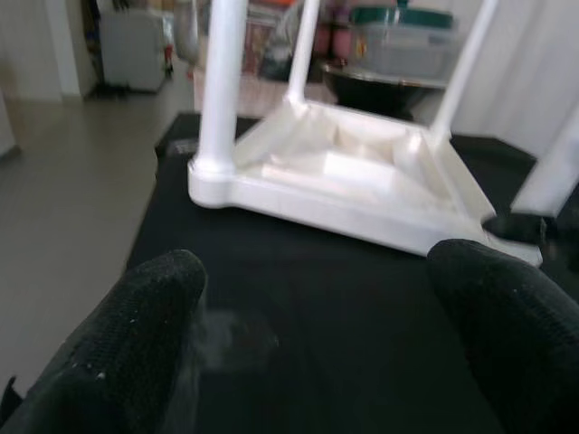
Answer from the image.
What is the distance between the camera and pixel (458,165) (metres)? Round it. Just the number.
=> 0.52
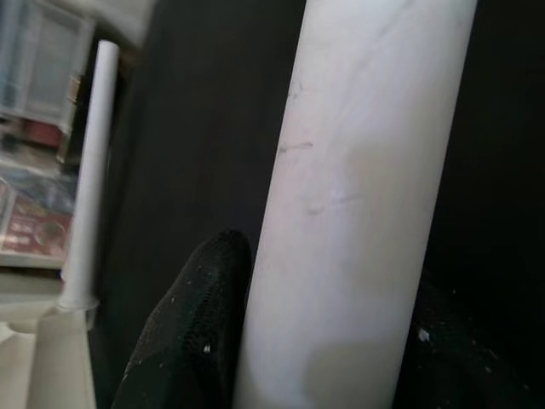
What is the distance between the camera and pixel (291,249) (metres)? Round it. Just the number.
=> 0.06
